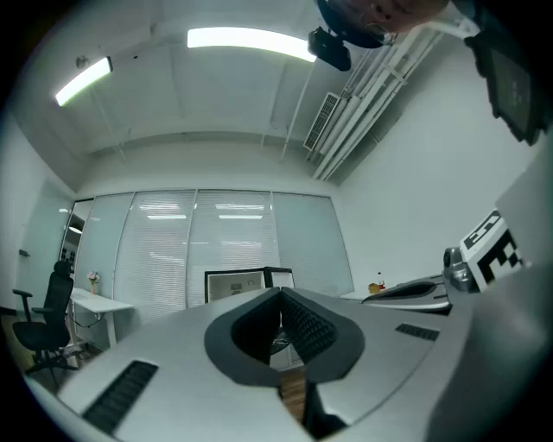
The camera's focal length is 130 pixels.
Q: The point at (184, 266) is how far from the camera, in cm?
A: 123.8 cm or so.
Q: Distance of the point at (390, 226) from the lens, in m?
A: Roughly 1.322 m from the viewpoint.
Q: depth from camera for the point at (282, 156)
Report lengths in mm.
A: 2068 mm or so.
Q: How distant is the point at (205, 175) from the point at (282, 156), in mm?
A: Straight line: 1287 mm.
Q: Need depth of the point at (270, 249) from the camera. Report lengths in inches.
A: I'd estimate 62.3 in.
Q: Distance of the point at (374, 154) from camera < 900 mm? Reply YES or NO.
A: NO
